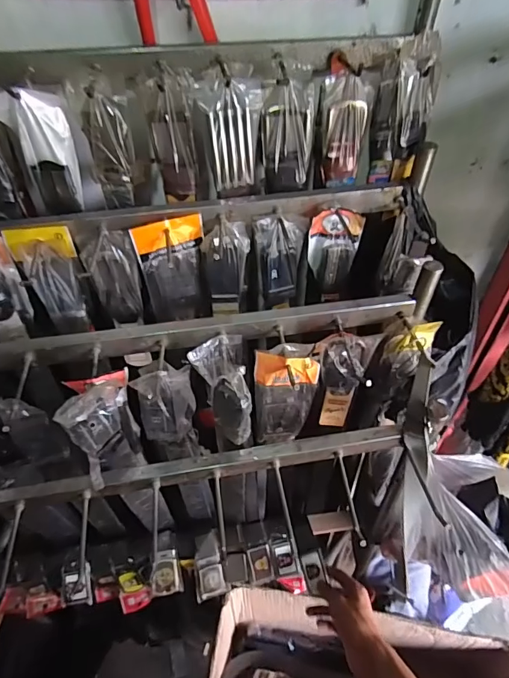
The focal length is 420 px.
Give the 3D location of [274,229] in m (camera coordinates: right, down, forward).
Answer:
(0.024, -0.130, 0.499)

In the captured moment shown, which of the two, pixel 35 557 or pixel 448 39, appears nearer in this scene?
pixel 448 39

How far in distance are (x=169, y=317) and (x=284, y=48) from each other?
354mm

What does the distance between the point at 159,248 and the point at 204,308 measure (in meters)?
0.11

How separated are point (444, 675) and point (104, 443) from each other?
895mm

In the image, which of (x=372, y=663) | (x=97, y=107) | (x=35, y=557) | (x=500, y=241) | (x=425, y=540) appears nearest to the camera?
(x=97, y=107)

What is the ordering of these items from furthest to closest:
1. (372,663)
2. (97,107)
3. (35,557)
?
(35,557) → (372,663) → (97,107)

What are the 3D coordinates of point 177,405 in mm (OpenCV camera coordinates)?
(-88, 76, 479)

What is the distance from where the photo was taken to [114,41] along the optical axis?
500mm

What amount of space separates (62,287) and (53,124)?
17.7cm

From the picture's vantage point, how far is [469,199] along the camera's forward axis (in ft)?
2.18

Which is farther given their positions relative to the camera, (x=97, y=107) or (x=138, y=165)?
(x=138, y=165)

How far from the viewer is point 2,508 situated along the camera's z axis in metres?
0.44

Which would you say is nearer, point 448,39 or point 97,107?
point 97,107

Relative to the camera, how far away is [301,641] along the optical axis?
2.872 ft

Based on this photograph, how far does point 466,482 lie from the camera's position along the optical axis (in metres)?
0.60

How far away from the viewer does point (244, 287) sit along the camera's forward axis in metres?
0.57

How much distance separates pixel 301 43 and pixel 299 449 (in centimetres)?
47.5

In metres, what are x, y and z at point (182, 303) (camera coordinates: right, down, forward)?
(-0.098, -0.048, 0.566)

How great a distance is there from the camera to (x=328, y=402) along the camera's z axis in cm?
54.6

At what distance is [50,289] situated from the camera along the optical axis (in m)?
0.50

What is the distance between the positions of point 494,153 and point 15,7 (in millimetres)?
645

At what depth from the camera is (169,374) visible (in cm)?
44.5
